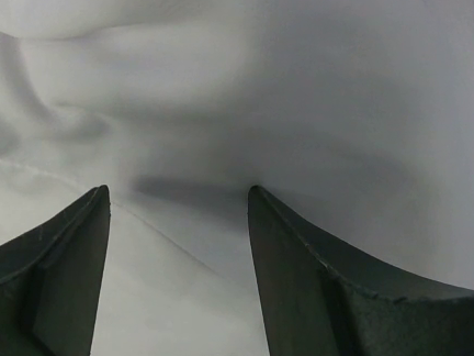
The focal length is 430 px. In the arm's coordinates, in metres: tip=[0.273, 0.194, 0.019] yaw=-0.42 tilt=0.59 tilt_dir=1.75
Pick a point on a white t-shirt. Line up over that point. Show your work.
White t-shirt: at (184, 41)
Where the gripper would land: (188, 185)
Error right in the image ≈ 0.003 m
Error up in the image ≈ 0.054 m
Image right, in the arm's axes = (cos(yaw), sin(yaw)) = (cos(-0.42), sin(-0.42)) = (0.913, -0.408)
Image up, in the arm's axes = (-sin(yaw), cos(yaw)) = (0.408, 0.913)
Move = error right × image right + error up × image up = 0.003 × (0.913, -0.408) + 0.054 × (0.408, 0.913) = (0.025, 0.048) m
New position = tip + move = (0.273, 0.194) + (0.025, 0.048) = (0.298, 0.242) m
Distance to move = √(0.025² + 0.048²) = 0.054 m
Already lined up (within 0.02 m)? 0.054 ≥ 0.02, so no
